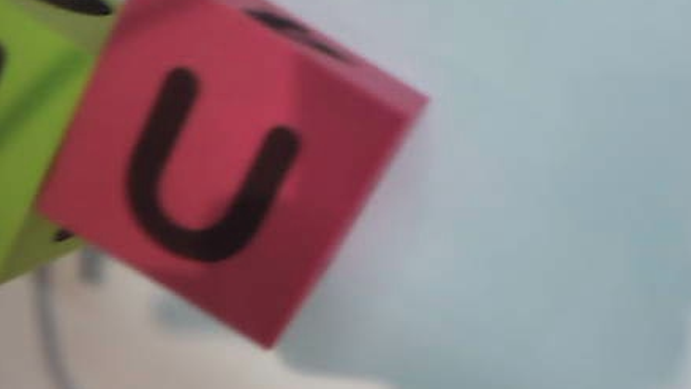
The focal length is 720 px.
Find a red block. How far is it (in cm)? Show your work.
Position in the image: (231, 139)
Edges: (95, 71), (350, 223)
Size in the image = √((350 − 95)² + (223 − 71)²) = 297 px
Real size ≈ 5.0 cm
Distance from the camera = focal length × real size ÷ size in the image = 720 × 5.0 ÷ 297 = 12.1 cm
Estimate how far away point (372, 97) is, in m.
0.115
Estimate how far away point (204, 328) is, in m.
0.185
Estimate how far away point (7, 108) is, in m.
0.127
